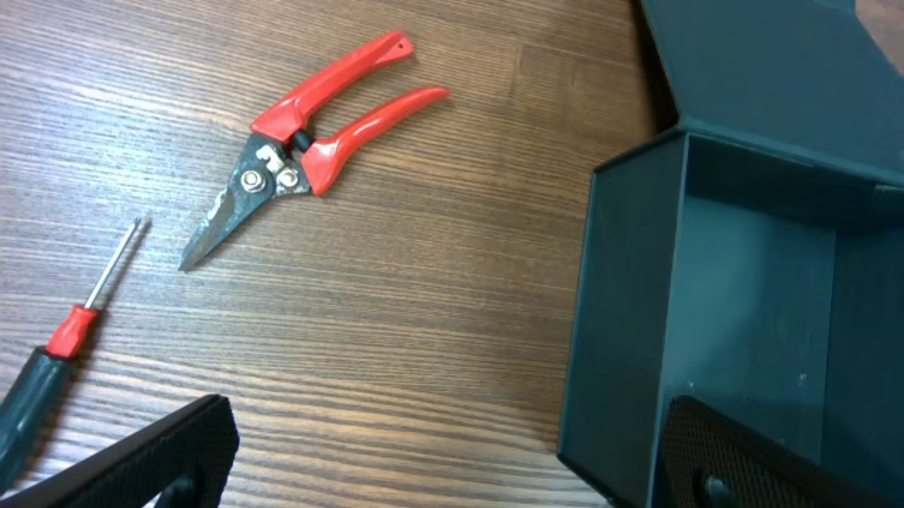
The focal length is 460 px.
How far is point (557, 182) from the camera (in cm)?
28.6
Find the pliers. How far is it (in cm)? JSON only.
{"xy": [274, 174], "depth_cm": 24.0}
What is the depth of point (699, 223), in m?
0.303
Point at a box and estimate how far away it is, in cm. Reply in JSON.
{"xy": [739, 312], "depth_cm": 30.6}
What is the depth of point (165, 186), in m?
0.239
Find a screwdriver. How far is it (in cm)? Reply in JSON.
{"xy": [38, 385], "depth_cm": 20.9}
